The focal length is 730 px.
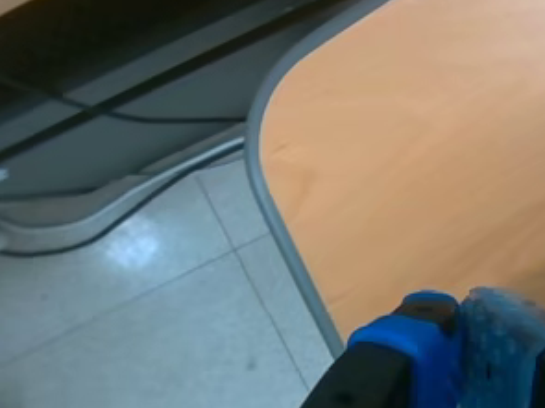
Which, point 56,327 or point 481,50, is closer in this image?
point 481,50

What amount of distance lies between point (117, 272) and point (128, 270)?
0.69 inches

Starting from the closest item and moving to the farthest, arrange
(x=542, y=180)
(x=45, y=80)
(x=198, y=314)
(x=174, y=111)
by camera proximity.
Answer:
(x=542, y=180)
(x=45, y=80)
(x=174, y=111)
(x=198, y=314)

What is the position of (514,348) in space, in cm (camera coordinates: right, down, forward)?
(3.6, 2.1, 10.2)

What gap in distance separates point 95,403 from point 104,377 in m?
0.046

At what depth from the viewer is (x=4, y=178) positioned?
74.4cm

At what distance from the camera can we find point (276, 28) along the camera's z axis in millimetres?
618

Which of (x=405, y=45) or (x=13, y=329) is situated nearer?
(x=405, y=45)

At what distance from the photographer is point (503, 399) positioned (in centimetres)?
10.6

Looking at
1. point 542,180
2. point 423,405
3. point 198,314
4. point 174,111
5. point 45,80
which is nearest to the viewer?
point 423,405

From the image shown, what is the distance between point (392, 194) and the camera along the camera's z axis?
34.0cm

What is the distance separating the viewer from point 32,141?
649 mm

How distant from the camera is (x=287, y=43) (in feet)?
2.202

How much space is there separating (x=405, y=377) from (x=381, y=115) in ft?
0.824

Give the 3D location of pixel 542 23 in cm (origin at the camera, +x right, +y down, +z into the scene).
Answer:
(12.2, -8.3, 32.8)

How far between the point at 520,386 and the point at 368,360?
2.3cm

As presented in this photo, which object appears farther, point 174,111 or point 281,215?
point 174,111

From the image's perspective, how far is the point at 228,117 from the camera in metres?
0.862

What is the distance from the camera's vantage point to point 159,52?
55.7cm

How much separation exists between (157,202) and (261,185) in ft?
2.690

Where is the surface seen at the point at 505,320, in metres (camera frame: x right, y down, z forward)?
(0.036, 0.018, 0.110)

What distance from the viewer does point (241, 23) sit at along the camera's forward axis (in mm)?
571
